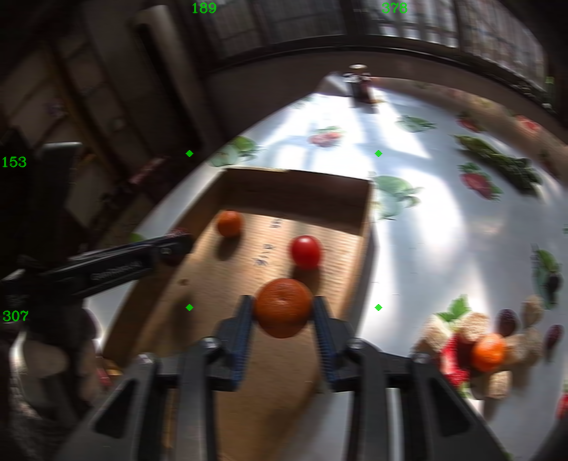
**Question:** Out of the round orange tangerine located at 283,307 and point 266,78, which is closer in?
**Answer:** The round orange tangerine located at 283,307

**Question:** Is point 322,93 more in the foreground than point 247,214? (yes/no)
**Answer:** No

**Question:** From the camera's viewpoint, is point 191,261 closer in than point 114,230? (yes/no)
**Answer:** Yes

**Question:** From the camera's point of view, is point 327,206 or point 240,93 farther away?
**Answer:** Point 240,93

